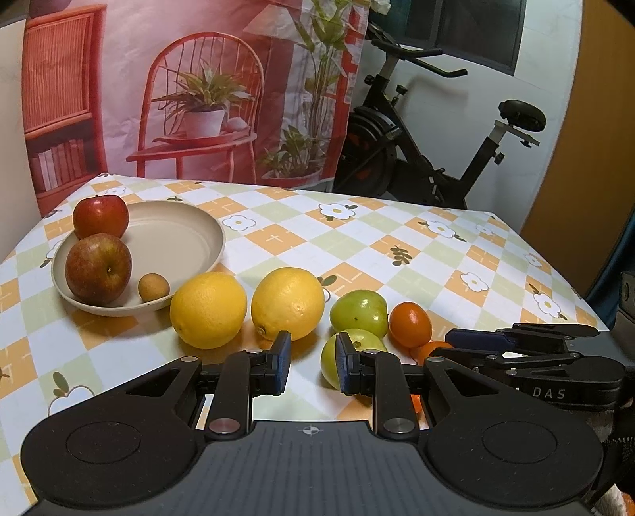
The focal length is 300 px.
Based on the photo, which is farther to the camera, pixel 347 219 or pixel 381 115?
pixel 381 115

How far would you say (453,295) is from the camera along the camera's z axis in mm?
323

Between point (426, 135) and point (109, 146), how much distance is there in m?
1.418

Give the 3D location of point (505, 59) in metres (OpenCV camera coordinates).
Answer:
(0.988, -1.062, 0.978)

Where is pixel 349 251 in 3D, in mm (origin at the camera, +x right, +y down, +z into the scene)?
(47, -21, 366)

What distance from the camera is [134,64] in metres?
0.510

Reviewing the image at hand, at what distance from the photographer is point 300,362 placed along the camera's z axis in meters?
0.225

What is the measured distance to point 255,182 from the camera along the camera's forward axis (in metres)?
1.065

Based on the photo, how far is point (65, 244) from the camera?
9.69 inches

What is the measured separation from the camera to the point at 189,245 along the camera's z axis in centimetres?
31.2

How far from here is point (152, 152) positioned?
2.317ft

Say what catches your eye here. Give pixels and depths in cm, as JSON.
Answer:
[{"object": "shallow round beige plate", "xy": [199, 222], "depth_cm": 33.4}, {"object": "small round brown fruit", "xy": [154, 286], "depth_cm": 22.6}, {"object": "bright red apple", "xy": [100, 216], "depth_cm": 25.5}]

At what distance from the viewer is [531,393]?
0.410 ft

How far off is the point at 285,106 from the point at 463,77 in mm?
927

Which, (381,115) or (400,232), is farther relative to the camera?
(381,115)

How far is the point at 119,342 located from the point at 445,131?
1570 millimetres

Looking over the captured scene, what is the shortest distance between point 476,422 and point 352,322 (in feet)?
0.559

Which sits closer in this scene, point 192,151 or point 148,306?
point 148,306
